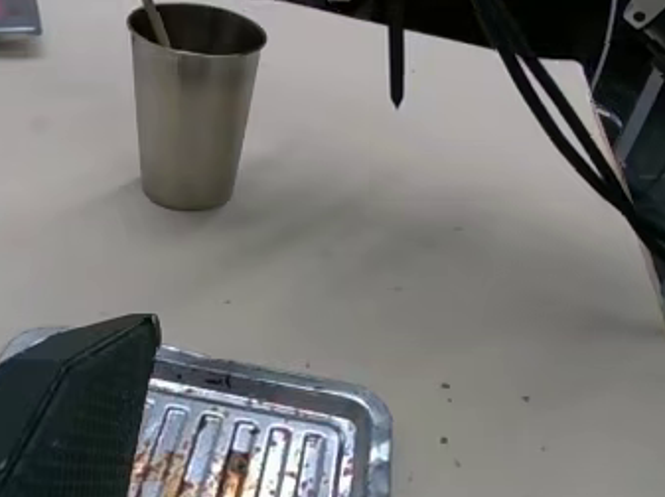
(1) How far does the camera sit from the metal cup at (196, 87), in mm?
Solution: 343 mm
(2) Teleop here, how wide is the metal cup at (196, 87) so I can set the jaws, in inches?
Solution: 2.0 in
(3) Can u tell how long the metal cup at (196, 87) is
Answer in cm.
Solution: 10.0 cm
